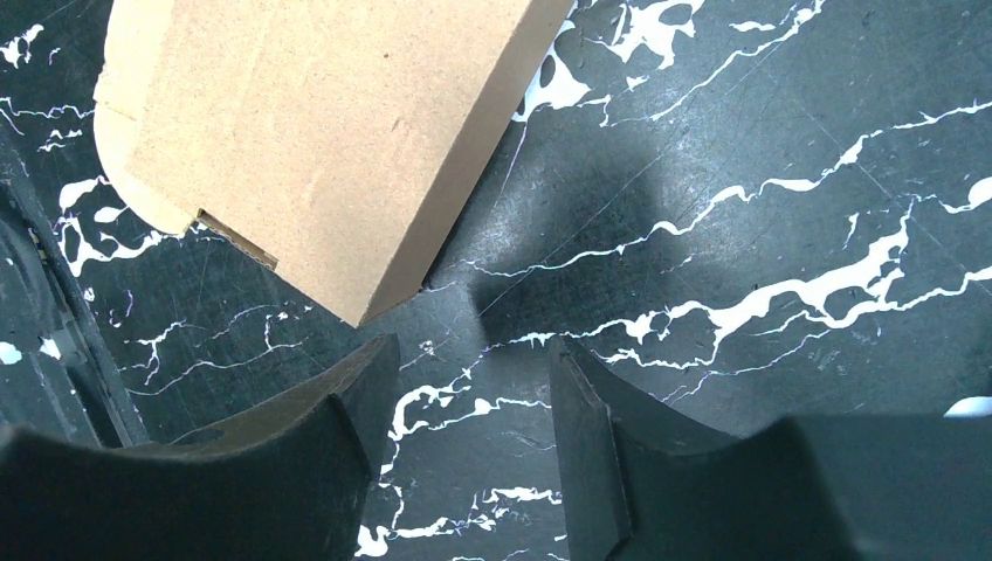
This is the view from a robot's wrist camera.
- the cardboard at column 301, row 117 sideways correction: Left by 0.05 m
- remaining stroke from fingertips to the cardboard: 0.04 m
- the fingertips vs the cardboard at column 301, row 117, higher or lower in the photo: Lower
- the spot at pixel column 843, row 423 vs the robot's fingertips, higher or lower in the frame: Lower
